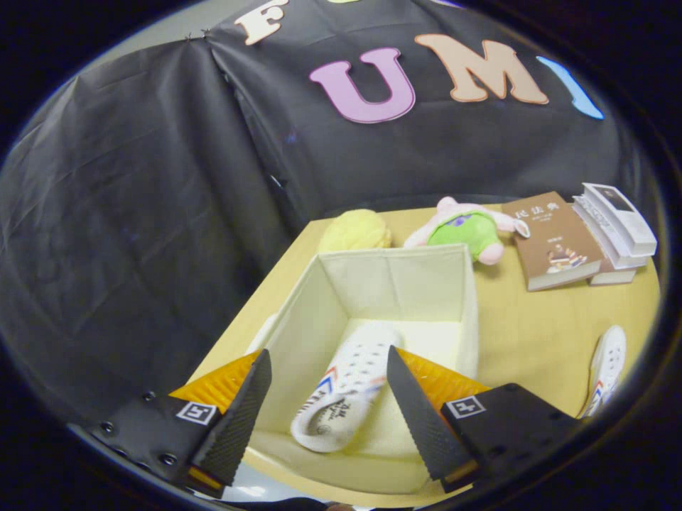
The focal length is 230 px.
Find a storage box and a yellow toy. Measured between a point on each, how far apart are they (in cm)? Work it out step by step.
Storage box: pixel (405, 286), depth: about 28.6 cm
Yellow toy: pixel (357, 231), depth: about 45.6 cm
Gap across the image: about 11.4 cm
Depth gap = 45.6 - 28.6 = 17.0 cm
Straight-line distance = sqrt(gap across the image^2 + depth gap^2) = sqrt(11.4^2 + 17.0^2) = 20.5 cm
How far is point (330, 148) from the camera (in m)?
0.73
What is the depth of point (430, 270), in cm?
25.1
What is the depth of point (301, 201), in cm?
87.8
